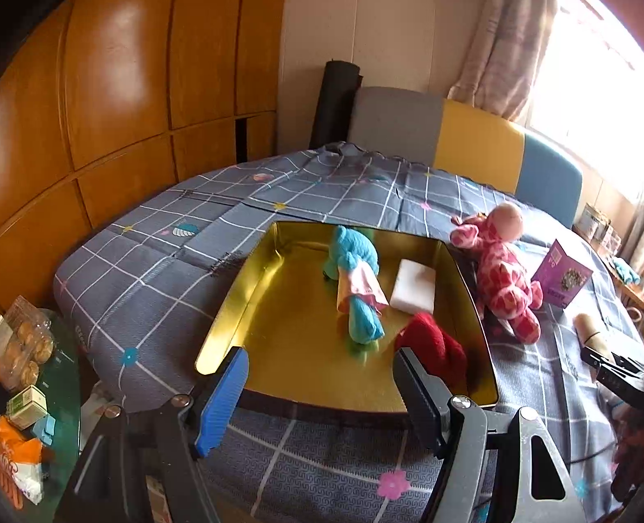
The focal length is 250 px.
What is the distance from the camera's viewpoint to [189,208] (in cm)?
53.7

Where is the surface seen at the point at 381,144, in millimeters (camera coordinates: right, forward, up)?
(245, 948, 490)

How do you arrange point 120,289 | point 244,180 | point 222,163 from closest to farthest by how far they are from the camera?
point 120,289
point 244,180
point 222,163

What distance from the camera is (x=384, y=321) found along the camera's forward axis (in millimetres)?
299

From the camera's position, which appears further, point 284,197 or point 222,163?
point 222,163

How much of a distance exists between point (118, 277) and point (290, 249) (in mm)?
309

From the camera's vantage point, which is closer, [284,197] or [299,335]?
[299,335]

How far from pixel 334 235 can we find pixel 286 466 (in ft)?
0.862

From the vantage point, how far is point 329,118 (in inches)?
40.58

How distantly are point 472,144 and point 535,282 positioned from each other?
72.4 centimetres

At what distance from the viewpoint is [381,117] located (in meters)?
0.911

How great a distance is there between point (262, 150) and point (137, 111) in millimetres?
770

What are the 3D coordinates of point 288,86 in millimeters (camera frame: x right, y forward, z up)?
(-181, 1159, 992)

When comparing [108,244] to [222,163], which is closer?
[108,244]

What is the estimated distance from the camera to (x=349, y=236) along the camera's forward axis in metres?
0.314

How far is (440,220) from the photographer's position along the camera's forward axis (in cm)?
55.7

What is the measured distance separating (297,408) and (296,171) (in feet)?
2.285

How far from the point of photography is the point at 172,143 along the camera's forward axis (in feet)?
2.343

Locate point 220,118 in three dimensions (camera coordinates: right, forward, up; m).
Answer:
(-0.425, 0.886, 0.618)

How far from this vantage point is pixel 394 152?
36.95 inches

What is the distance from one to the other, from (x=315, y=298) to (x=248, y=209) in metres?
0.291

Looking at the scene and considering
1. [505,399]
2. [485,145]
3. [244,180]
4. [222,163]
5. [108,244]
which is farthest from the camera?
[222,163]

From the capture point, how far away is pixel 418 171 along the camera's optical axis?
2.529 feet
